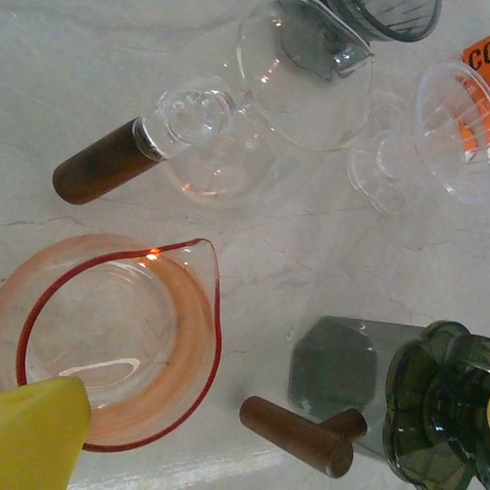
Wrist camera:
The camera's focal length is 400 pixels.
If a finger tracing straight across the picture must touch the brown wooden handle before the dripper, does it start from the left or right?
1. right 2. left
2
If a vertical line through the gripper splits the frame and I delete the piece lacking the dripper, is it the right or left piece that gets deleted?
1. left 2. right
1
